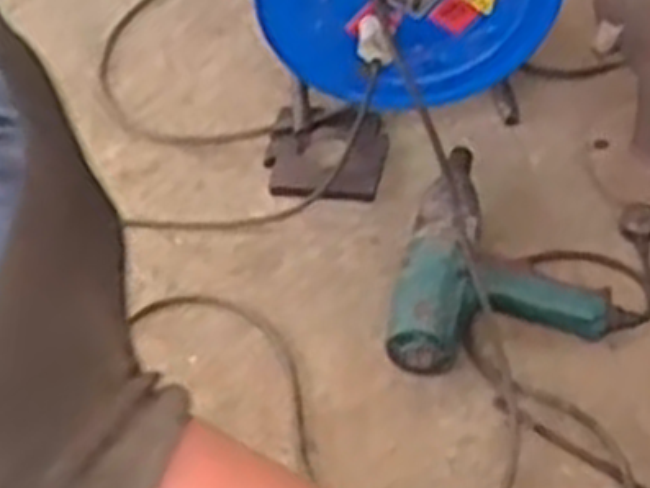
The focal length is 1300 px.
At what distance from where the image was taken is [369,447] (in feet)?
3.828

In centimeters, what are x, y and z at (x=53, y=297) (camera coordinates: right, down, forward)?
(-6.8, 1.4, 34.2)

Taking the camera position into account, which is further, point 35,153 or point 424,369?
point 424,369

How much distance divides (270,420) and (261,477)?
830 mm

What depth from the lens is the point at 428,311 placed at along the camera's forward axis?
1.185m

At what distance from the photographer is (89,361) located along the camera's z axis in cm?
34.8

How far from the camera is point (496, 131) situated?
4.628 ft

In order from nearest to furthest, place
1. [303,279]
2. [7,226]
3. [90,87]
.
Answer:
[7,226] < [303,279] < [90,87]

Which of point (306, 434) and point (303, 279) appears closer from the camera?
point (306, 434)

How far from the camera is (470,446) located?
115.8 centimetres

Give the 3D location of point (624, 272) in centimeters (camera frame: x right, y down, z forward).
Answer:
(29.3, 2.8, 125.0)

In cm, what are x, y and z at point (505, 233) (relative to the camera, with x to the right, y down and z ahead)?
(19.4, -1.2, 139.1)

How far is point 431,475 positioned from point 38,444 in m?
0.842

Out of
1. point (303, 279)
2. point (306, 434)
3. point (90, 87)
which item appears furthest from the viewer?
point (90, 87)

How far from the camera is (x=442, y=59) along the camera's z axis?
133.2 centimetres

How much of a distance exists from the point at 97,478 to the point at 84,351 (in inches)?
1.30

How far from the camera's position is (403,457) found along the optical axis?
1.159 meters

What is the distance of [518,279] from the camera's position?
121.7 centimetres

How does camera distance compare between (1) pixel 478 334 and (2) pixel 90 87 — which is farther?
(2) pixel 90 87

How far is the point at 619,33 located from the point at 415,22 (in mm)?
208

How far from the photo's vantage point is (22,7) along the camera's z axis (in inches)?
61.20

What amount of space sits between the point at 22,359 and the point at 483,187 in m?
1.101

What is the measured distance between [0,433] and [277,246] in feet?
3.333
